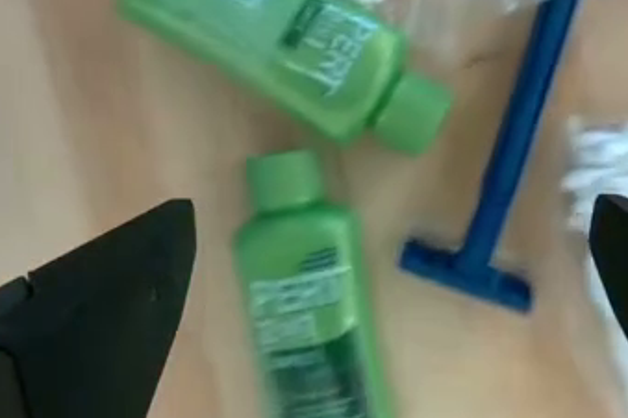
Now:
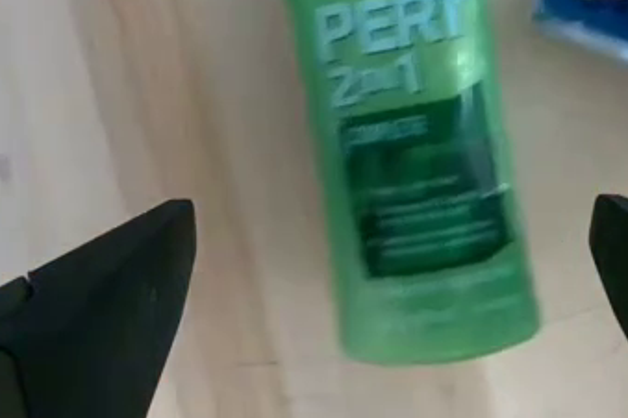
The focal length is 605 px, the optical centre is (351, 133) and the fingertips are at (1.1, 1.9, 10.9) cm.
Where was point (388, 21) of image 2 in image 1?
[295, 293]
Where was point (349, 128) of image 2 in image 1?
[272, 358]
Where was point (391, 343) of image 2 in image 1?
out of view
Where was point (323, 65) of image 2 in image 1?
[256, 319]
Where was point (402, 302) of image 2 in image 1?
out of view
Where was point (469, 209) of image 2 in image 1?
[348, 408]
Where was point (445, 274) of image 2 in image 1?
out of view
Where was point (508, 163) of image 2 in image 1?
[375, 373]
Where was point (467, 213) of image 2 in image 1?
[347, 411]
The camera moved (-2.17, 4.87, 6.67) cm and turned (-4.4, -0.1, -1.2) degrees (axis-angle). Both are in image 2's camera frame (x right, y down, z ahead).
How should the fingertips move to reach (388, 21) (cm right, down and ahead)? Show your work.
Same point in image 1: (295, 293)
Lens distortion: small
With the camera's turn undone = (295, 293) rotated by (4.4, 0.1, 1.2) degrees = (294, 243)
Disparity in y = 243 - 21 = 222 px
Pixels from centre = 243 - 133 = 110 px
Depth = (focal length * move down - pixels from centre * move ahead) / disparity = (605 * 4.87 - 110 * 6.67) / 222 = (2946.35 - 733.7) / 222 = 2212.65 / 222 = 10.0 cm
Right of the camera = (x - centre x) * depth / focal length = (388 - 351) * 10.0 / 605 = 0.6 cm
Down from the camera = (y - centre y) * depth / focal length = (21 - 133) * 10.0 / 605 = -1.9 cm
From the fingertips = (right, down, depth) - fingertips = (0.6, -1.9, 10.0) - (1.1, 1.9, 10.9) = (-0.5, -3.8, -0.9) cm
Between the fingers? no
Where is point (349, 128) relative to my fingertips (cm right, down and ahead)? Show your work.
Same point in image 1: (272, 358)
Lens distortion: small
With the camera's turn undone = (272, 358) rotated by (4.4, 0.1, 1.2) degrees = (271, 305)
Disparity in y = 305 - 128 = 177 px
Pixels from centre = 305 - 133 = 172 px
Depth = (focal length * move down - pixels from centre * move ahead) / disparity = (605 * 4.87 - 172 * 6.67) / 177 = (2946.35 - 1147.24) / 177 = 1799.11 / 177 = 10.2 cm
Right of the camera = (x - centre x) * depth / focal length = (349 - 351) * 10.2 / 605 = 0.0 cm
Down from the camera = (y - centre y) * depth / focal length = (128 - 133) * 10.2 / 605 = -0.1 cm
From the fingertips = (right, down, depth) - fingertips = (0.0, -0.1, 10.2) - (1.1, 1.9, 10.9) = (-1.1, -2.0, -0.7) cm
Between the fingers? no
